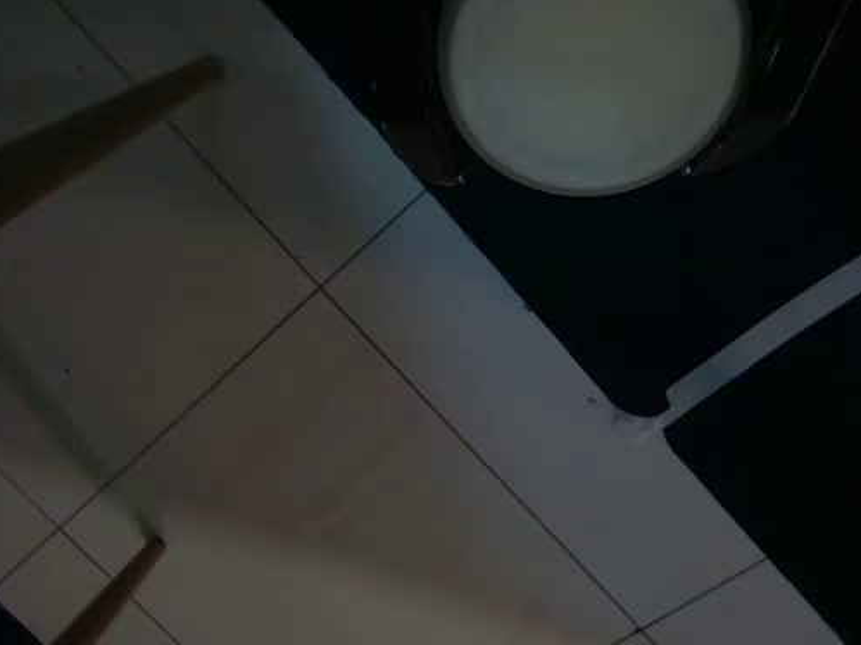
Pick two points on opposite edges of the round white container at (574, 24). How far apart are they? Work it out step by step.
Real size ≈ 3.3 cm
Edges: (439, 24), (749, 24)
Size in the image = 749 − 439 = 310 px
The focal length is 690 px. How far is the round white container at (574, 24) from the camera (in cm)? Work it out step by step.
Distance from the camera = focal length × real size / size in the image = 690 × 3.3 / 310 = 7.3 cm
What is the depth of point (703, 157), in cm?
8.8
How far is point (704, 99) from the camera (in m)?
0.077
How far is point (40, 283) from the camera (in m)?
0.929
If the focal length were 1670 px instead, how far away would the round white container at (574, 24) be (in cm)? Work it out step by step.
Distance from the camera = focal length × real size / size in the image = 1670 × 3.3 / 310 = 17.8 cm
